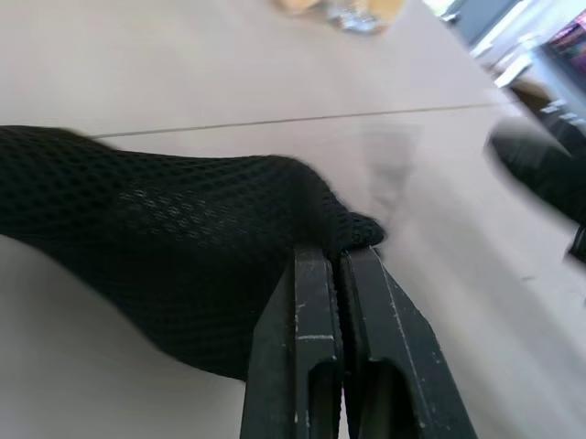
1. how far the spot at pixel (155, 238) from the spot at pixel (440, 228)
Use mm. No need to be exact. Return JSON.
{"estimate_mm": 221}
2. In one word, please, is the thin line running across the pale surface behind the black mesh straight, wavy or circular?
Straight
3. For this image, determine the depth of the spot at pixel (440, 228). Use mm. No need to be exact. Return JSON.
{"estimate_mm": 268}
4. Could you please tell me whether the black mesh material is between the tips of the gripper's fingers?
Yes, it is.
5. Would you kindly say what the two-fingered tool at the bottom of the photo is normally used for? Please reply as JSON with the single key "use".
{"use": "gripping and picking up objects"}
